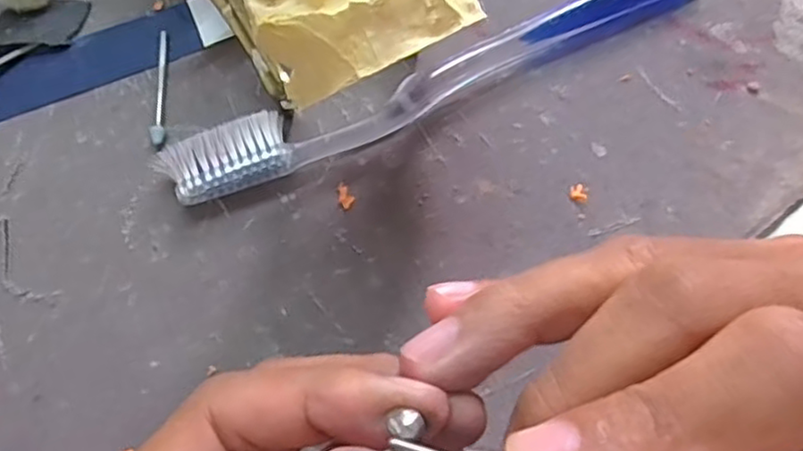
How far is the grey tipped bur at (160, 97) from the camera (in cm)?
22.4
